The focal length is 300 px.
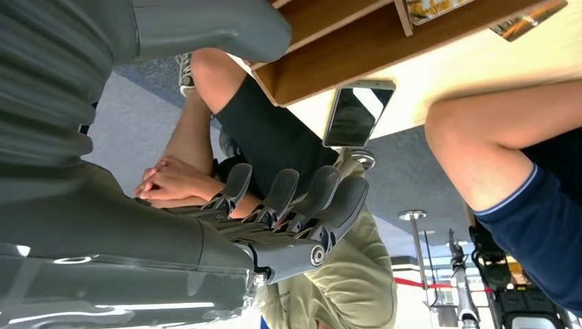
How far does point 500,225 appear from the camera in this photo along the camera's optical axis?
1.325ft

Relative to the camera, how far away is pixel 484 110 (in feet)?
1.217

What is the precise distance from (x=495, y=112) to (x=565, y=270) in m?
0.224

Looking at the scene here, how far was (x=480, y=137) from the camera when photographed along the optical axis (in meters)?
0.372

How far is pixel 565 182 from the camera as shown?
0.394 meters

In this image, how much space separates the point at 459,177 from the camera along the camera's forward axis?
401 mm

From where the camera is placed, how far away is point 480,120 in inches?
14.58

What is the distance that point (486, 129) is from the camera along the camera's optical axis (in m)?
0.369

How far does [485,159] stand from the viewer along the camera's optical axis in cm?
37.6

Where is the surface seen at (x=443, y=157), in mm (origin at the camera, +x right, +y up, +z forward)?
(210, 15, 404)

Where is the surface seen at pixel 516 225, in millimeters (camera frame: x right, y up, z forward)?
(303, -77, 391)

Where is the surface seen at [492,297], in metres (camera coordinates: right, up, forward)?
(1.086, -0.692, 1.569)

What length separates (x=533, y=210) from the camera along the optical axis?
0.376m
